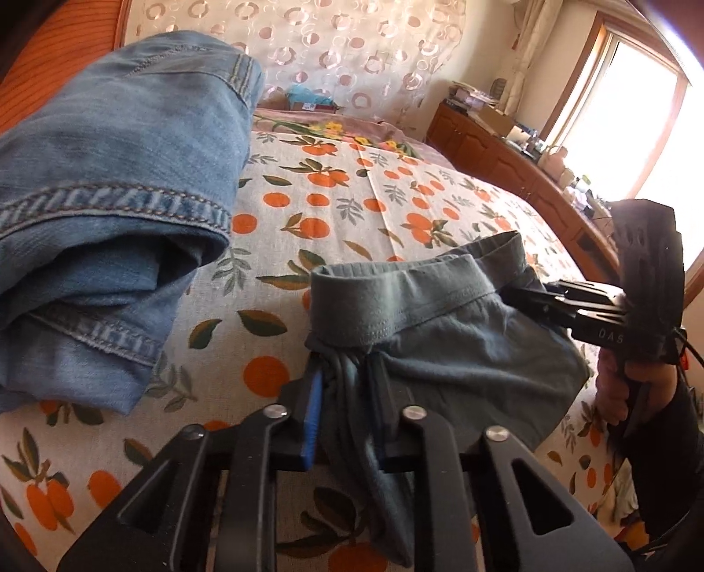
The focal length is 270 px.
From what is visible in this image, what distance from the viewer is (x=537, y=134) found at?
52.28 inches

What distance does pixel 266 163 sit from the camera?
226mm

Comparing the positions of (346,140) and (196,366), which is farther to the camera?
(346,140)

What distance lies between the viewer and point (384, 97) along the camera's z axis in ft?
5.243

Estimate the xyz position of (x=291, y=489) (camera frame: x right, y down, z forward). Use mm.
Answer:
(-22, 81, 91)

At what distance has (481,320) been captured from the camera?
145 millimetres

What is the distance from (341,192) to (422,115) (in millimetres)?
2127

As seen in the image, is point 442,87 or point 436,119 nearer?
point 442,87

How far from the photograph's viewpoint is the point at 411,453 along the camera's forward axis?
0.064 metres

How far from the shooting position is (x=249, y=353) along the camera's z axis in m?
0.123

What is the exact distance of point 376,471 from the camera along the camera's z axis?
0.091m

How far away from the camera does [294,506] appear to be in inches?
3.40

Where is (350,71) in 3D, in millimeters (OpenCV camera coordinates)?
(34, -1553, 1407)

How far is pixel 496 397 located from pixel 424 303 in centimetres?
6.7

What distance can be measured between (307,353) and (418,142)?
1502 millimetres

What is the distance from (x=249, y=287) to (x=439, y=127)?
2.256m

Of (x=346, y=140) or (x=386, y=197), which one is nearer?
(x=386, y=197)

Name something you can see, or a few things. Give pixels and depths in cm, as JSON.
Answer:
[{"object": "wooden dresser", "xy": [506, 154], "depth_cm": 128.4}, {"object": "orange-print bedsheet", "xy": [352, 198], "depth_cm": 22.6}, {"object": "elastic waistband", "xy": [396, 295], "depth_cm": 12.7}]
